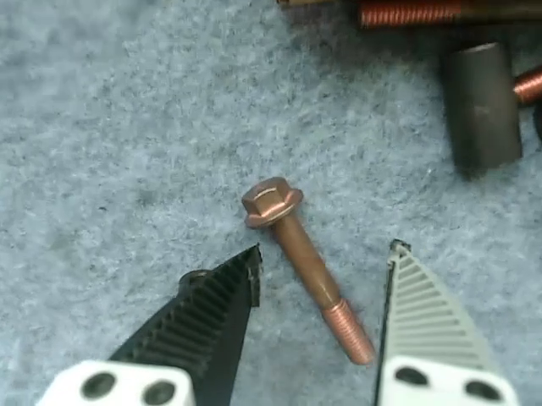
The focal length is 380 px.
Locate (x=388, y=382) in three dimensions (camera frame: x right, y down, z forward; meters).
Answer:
(0.022, 0.034, 0.072)

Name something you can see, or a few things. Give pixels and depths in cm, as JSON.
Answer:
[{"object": "bolt", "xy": [305, 266], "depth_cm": 12.7}]

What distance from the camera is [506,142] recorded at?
10.6 centimetres

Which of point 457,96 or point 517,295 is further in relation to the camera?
point 517,295

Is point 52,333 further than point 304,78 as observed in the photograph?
Yes

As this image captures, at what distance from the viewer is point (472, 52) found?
10.3 centimetres

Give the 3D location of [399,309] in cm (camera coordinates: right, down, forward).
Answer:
(3.2, 2.6, 9.5)

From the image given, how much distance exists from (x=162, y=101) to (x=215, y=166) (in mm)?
27

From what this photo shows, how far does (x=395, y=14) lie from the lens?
0.353 ft

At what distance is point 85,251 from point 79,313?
25 mm

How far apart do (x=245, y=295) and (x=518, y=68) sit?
107 mm

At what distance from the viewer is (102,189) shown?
0.131 m

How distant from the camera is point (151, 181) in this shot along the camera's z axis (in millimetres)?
129

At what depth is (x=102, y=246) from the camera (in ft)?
0.446

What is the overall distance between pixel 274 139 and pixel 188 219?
0.133 ft

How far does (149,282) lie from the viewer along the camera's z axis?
13.8cm

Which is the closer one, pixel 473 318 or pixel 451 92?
pixel 451 92

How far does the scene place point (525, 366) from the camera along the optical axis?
13.7 cm
